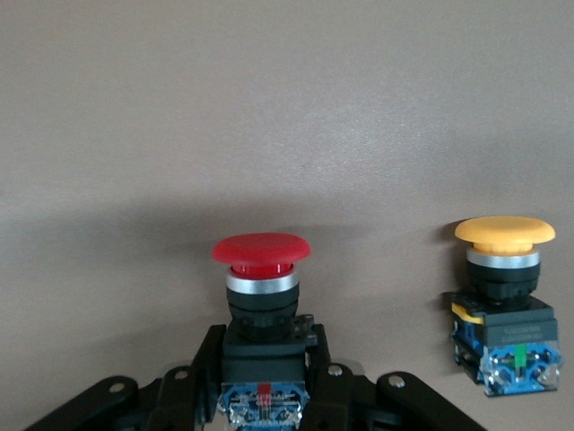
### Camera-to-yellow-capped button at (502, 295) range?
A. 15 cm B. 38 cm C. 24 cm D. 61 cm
A.

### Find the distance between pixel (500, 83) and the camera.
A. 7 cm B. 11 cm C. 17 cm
C.

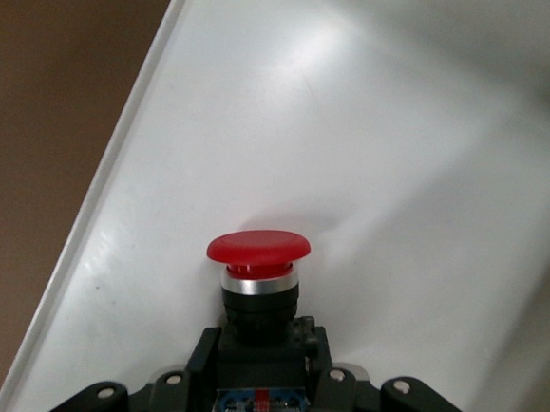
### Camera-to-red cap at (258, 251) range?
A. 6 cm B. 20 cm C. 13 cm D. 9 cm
C.

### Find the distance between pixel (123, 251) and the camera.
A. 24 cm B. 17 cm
B.

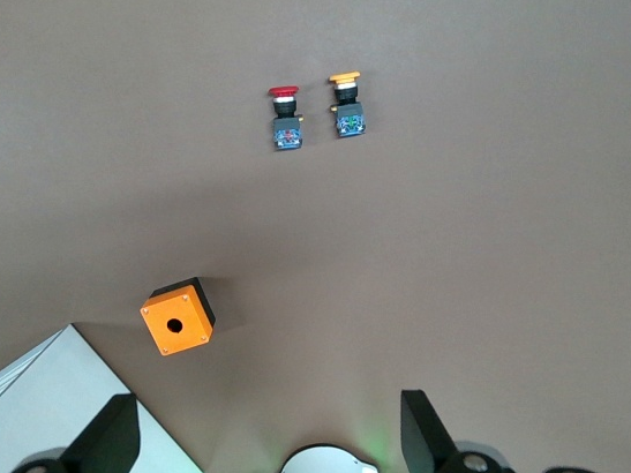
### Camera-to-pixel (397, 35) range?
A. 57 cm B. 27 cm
A.

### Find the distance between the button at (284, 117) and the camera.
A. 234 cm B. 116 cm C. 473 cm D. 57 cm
D.

